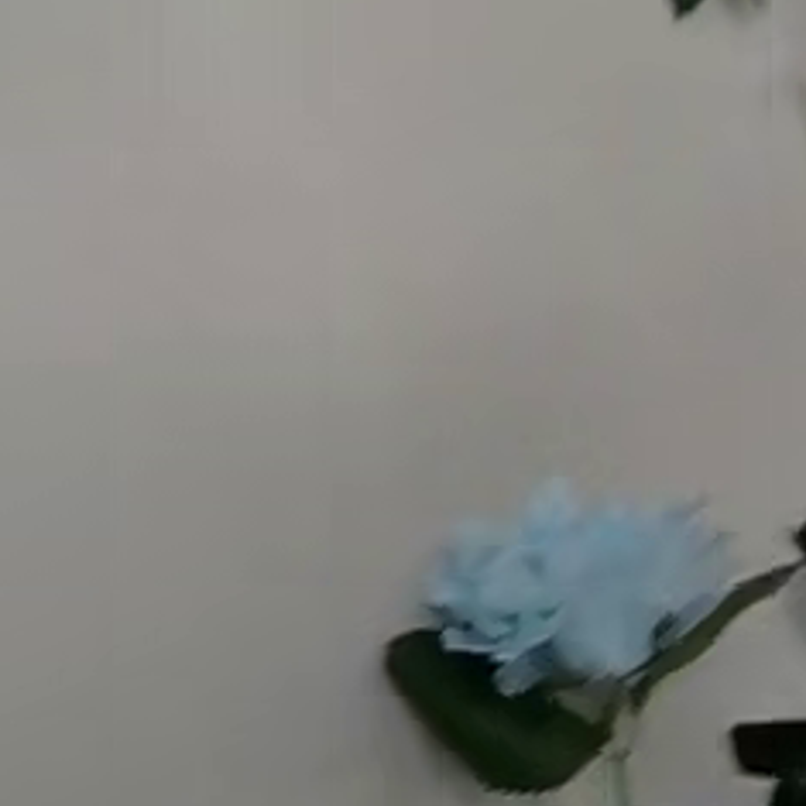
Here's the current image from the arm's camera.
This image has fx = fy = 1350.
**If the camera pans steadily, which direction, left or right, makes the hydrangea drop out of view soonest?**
Left.

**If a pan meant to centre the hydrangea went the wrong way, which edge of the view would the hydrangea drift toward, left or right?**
Right.

